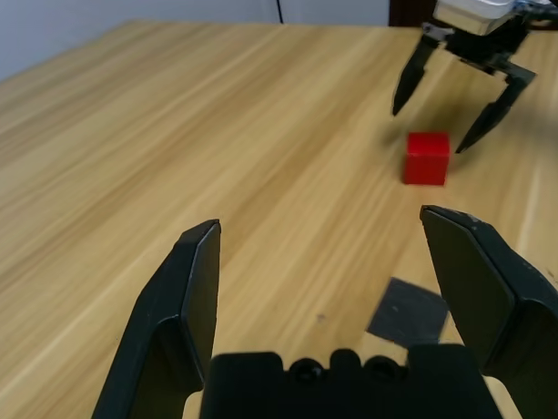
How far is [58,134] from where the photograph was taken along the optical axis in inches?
22.39

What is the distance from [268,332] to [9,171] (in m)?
0.47

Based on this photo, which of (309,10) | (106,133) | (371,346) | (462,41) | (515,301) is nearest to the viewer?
(515,301)

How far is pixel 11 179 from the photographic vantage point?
498 millimetres

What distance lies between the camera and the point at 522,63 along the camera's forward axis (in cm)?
49.7

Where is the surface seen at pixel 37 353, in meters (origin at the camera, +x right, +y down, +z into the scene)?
(-0.200, 0.120, 0.295)

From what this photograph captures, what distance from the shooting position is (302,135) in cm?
46.3

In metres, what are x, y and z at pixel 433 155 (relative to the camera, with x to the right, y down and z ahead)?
(0.147, -0.052, 0.341)

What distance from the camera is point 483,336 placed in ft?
0.28

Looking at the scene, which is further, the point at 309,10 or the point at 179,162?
the point at 309,10

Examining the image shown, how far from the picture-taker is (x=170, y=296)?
8.1 cm

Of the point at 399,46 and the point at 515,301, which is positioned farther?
the point at 399,46

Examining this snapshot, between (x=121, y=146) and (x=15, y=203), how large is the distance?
0.15m

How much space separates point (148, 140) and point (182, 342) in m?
0.48

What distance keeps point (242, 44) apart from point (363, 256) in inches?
21.86

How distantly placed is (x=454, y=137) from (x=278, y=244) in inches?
9.63

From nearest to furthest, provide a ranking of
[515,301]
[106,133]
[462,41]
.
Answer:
[515,301], [462,41], [106,133]

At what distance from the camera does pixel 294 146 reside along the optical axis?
1.473 feet

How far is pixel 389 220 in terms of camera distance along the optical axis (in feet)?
1.12

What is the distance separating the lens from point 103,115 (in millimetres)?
592

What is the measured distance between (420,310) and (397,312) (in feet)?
0.06

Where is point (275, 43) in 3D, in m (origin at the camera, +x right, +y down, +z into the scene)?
(-0.007, -0.318, 0.686)
